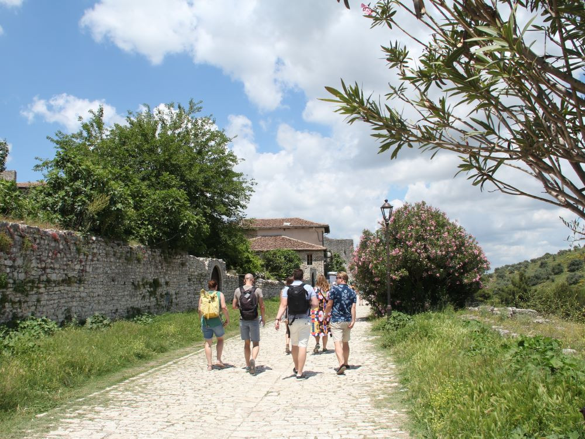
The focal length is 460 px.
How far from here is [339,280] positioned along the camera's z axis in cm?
877

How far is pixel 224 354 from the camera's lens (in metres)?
10.8

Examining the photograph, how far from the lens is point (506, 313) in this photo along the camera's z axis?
14148mm

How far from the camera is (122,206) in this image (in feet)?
45.8

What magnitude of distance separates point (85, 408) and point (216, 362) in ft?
12.3

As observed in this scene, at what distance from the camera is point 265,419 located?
5.38 meters

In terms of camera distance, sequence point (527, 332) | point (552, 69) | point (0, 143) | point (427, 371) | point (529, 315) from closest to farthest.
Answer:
point (552, 69) → point (427, 371) → point (527, 332) → point (529, 315) → point (0, 143)

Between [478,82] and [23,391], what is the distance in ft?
21.0

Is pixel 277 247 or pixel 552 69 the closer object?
pixel 552 69

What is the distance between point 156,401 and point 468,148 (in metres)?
5.28

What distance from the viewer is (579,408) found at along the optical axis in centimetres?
394

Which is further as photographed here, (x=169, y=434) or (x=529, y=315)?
(x=529, y=315)

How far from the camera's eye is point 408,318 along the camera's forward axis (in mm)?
12383

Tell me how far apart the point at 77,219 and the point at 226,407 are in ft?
31.2

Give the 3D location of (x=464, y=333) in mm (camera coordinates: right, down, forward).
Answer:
(3362, 2228, 8938)

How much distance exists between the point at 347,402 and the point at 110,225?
10.8 meters

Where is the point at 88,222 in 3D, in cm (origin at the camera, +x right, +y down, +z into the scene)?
(-603, 8, 1349)

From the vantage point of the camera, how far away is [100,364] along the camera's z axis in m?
8.04

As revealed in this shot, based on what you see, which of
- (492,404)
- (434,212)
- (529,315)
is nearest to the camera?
(492,404)

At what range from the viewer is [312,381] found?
7.55 m

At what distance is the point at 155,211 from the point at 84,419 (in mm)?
13383

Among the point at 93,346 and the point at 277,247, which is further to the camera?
the point at 277,247

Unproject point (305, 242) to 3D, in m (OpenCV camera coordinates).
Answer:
(1.57, 2.81, 56.94)
